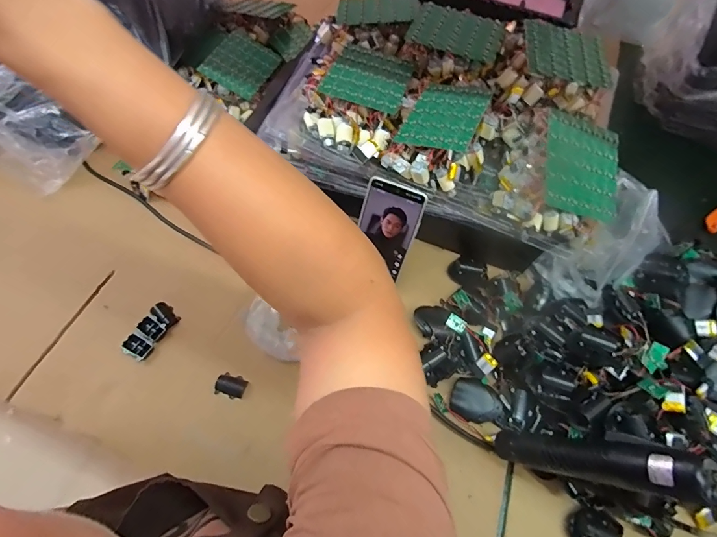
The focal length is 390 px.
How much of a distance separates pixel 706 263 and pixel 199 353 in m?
0.724

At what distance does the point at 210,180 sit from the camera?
214 mm

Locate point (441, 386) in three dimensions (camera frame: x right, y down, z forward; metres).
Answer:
(0.109, 0.157, 0.509)

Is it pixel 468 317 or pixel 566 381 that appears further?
pixel 468 317

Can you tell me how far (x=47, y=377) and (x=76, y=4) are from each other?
472 mm

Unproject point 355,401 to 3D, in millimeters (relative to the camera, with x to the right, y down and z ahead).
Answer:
(-2, 72, 208)

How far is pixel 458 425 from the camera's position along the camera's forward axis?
1.593ft

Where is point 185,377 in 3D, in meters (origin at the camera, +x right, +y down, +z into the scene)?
(-0.224, 0.141, 0.498)

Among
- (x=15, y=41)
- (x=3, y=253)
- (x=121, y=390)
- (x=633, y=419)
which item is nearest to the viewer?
(x=15, y=41)

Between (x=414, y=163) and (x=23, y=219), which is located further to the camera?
(x=23, y=219)

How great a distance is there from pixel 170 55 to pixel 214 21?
0.120m

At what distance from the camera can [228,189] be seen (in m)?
0.219

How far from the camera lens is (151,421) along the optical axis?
46.8 centimetres

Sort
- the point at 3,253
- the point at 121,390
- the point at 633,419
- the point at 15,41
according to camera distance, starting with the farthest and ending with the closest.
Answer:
1. the point at 3,253
2. the point at 121,390
3. the point at 633,419
4. the point at 15,41

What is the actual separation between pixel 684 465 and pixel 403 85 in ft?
1.657

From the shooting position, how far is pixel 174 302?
560 millimetres

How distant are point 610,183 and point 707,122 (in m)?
0.482

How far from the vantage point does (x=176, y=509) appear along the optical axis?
0.306m

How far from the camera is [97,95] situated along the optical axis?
0.638ft

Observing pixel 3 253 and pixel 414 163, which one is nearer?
pixel 414 163

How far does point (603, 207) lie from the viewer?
48.2cm

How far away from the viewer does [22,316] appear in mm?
615

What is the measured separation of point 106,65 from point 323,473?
0.758ft
